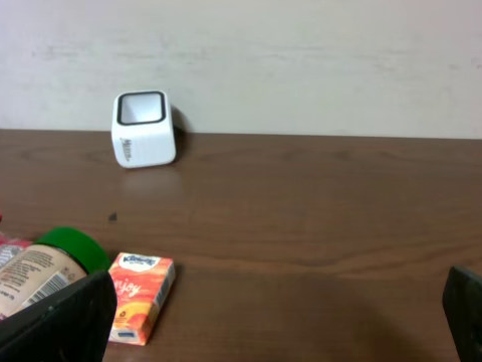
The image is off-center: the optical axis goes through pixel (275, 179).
In centimetres, what are the coordinates of the barcode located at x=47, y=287 in a camera-aligned frame (x forward, y left, z up) whose origin is the gripper's fingertip point?
=> 13.9, 16.4, -4.3
